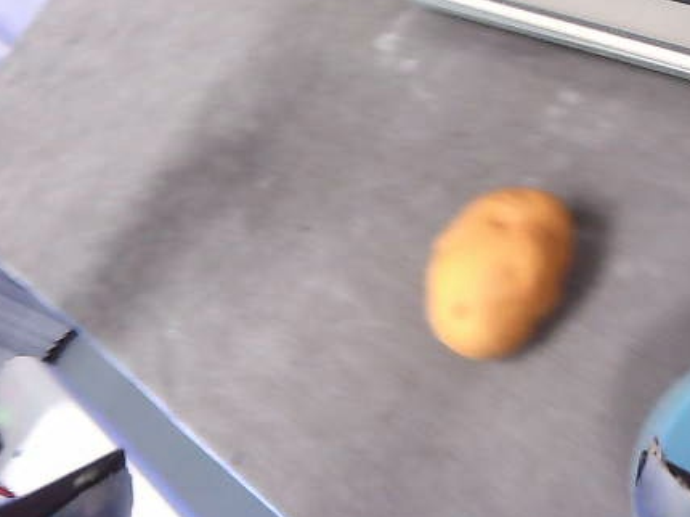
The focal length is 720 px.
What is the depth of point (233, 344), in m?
0.486
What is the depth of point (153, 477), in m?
0.477
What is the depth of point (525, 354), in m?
0.392
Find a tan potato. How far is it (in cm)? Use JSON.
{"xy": [499, 260], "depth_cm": 35.3}
